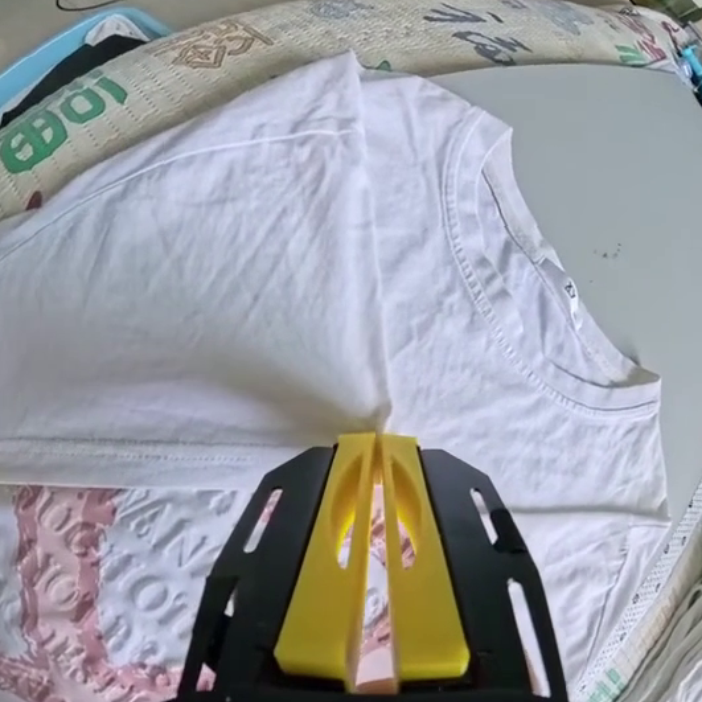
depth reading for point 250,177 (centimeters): 20
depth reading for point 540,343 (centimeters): 24
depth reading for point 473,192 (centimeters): 24
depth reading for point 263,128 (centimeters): 21
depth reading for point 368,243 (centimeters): 21
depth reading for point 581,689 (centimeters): 21
